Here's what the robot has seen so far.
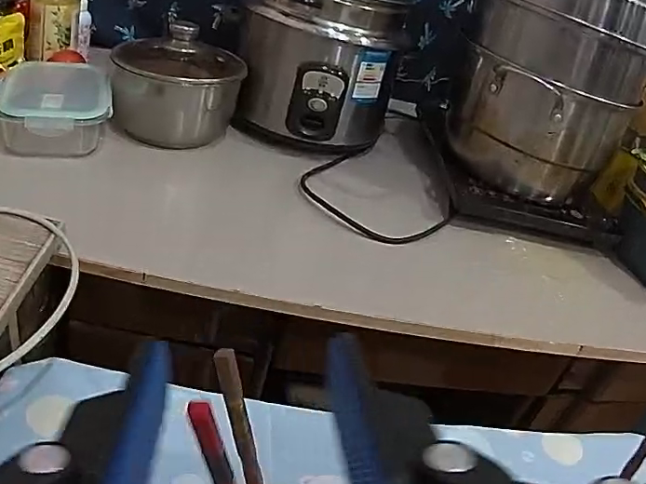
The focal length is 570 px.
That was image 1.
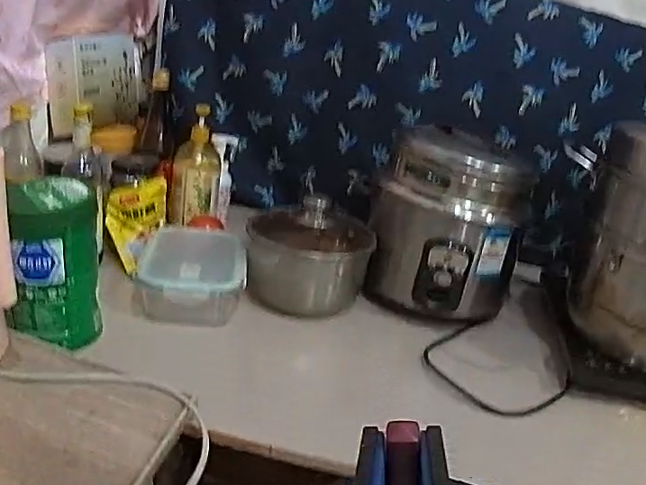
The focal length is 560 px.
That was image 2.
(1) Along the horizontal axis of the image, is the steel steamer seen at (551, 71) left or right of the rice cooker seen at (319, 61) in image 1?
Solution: right
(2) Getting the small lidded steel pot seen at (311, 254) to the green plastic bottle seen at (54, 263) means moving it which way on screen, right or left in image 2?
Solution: left
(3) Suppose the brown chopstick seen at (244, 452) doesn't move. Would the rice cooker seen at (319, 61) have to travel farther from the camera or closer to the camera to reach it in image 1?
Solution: closer
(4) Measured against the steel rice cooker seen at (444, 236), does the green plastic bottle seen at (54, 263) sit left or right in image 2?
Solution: left
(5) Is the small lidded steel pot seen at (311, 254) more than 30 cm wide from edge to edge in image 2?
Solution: no
